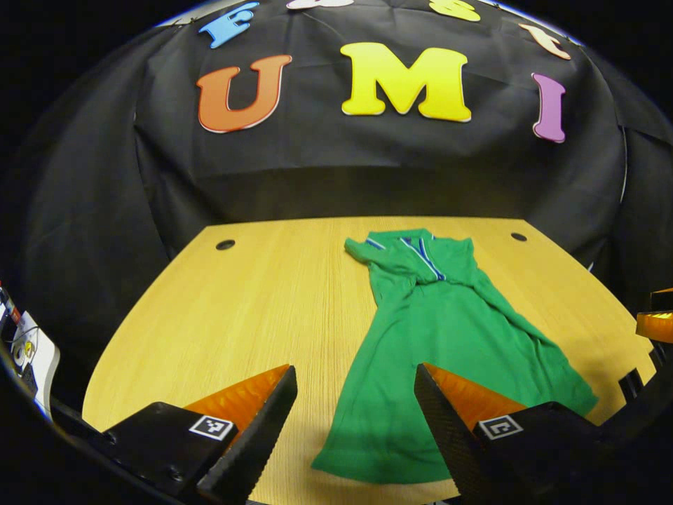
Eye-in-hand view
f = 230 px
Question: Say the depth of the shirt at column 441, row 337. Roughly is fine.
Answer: Approx. 25 cm

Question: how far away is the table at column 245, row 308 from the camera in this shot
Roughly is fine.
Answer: Approx. 32 cm

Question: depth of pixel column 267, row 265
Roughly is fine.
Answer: Approx. 42 cm

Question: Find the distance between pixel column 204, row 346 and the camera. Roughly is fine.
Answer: Approx. 25 cm

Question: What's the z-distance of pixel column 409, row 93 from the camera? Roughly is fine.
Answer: Approx. 38 cm

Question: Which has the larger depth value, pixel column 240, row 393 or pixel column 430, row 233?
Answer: Pixel column 430, row 233

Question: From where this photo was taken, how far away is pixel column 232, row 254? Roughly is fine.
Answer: Approx. 46 cm

